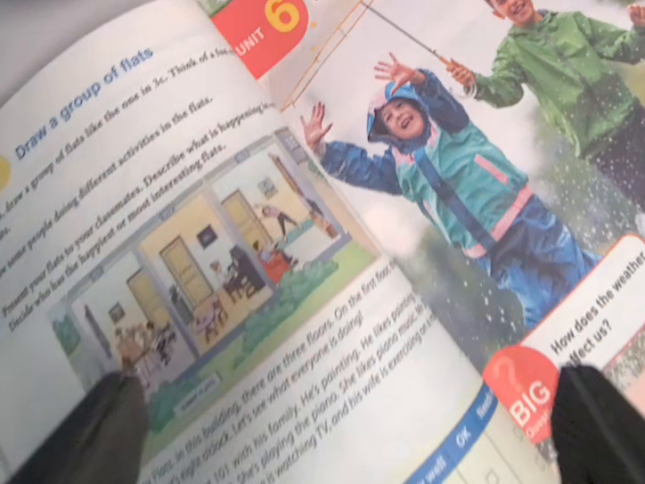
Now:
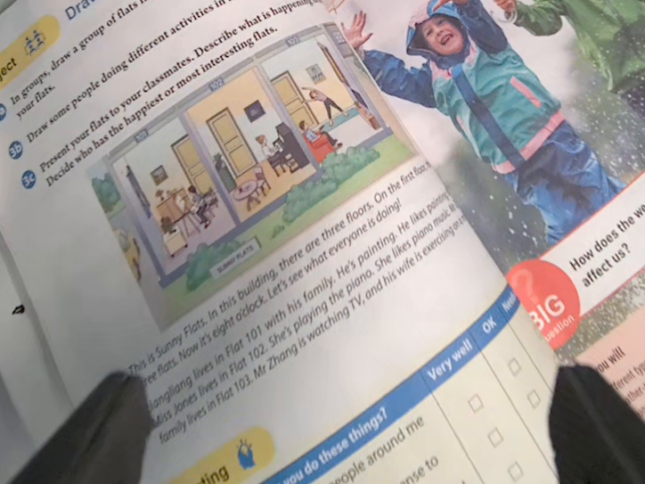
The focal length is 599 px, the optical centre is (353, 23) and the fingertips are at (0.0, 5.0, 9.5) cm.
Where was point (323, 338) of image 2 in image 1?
[291, 471]
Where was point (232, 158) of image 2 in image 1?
[187, 288]
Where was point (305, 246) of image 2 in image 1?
[266, 375]
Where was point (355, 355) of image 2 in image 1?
out of view
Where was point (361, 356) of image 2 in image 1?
out of view
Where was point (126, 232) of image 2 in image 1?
[89, 375]
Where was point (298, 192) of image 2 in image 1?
[257, 318]
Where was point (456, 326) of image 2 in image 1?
[428, 444]
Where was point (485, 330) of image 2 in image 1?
[460, 443]
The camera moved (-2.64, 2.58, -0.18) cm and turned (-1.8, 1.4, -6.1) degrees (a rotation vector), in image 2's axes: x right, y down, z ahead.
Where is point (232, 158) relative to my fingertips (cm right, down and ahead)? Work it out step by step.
Same point in image 1: (187, 288)
Lens distortion: small, but non-square pixels can throw off triangulation
Estimated depth: about 22.0 cm
Right of the camera: about -4.5 cm
Down from the camera: about 4.6 cm
From the fingertips = (right, down, depth) - fingertips = (-4.5, 4.6, 22.0) - (0.0, 5.0, 9.5) = (-4.5, -0.4, 12.5) cm
Between the fingers? no
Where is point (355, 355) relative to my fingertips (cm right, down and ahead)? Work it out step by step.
Same point in image 1: out of view, so can't triangulate
Estimated depth: about 19.9 cm
Right of the camera: about 0.1 cm
Down from the camera: about 10.3 cm
From the fingertips = (right, down, depth) - fingertips = (0.1, 10.3, 19.9) - (0.0, 5.0, 9.5) = (0.1, 5.3, 10.4) cm
Between the fingers? no
